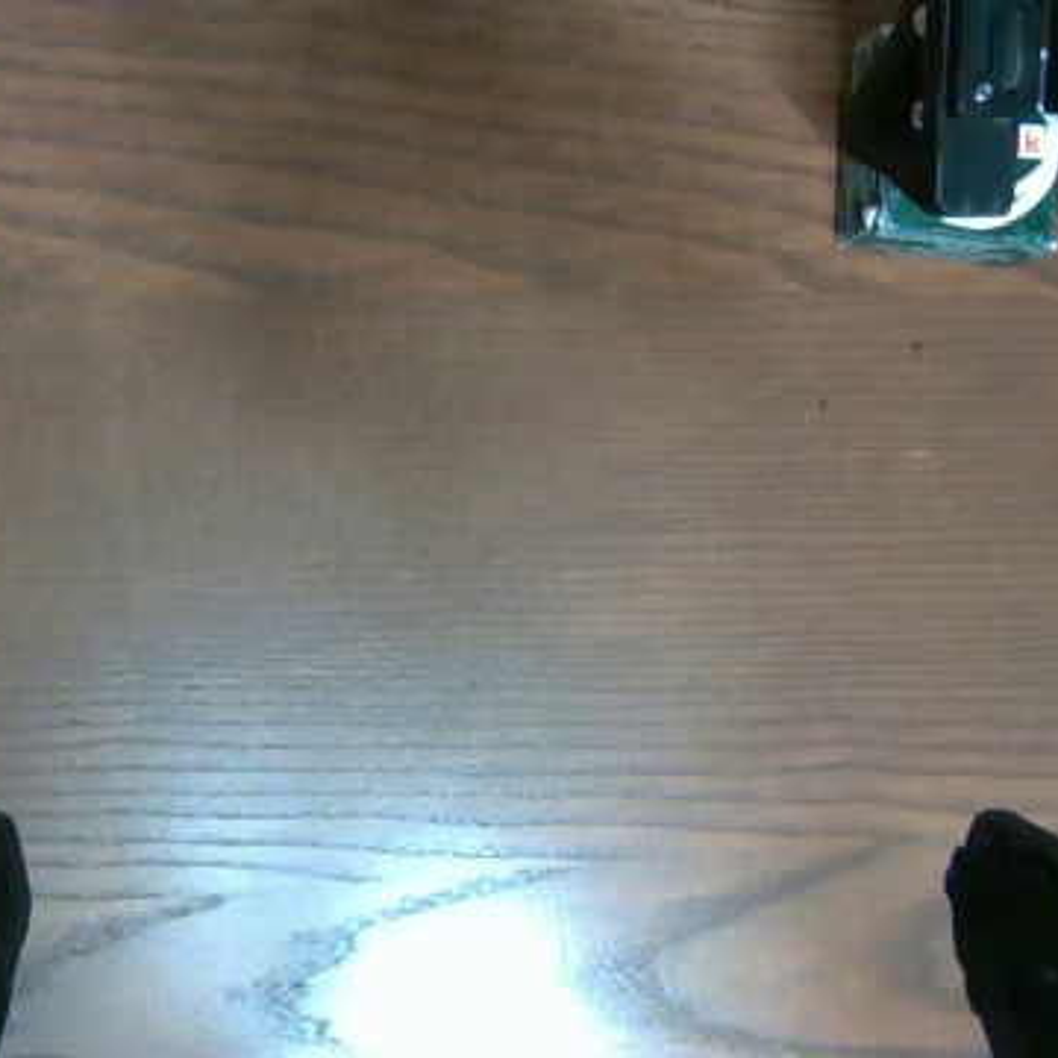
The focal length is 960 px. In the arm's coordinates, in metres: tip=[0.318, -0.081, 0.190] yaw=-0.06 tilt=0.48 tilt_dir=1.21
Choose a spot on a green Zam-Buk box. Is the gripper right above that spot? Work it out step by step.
Green Zam-Buk box: pixel (883, 221)
Spot straight below the gripper: (380, 640)
Offset right in the picture: about 0.149 m
Offset up in the picture: about 0.130 m
Picture right, in the arm's axes = (cos(yaw), sin(yaw)) = (cos(-0.06), sin(-0.06)) = (0.998, -0.060)
Picture up, in the arm's axes = (-sin(yaw), cos(yaw)) = (0.060, 0.998)
Move = offset right * picture right + offset up * picture up = 0.149 * (0.998, -0.060) + 0.130 * (0.060, 0.998) = (0.157, 0.121) m
Target = tip + move = (0.318, -0.081) + (0.157, 0.121) = (0.475, 0.040) m
Length of the move = sqrt(0.157^2 + 0.121^2) = 0.198 m
Lined up (within 0.02 m)? 0.198 >= 0.02, so no
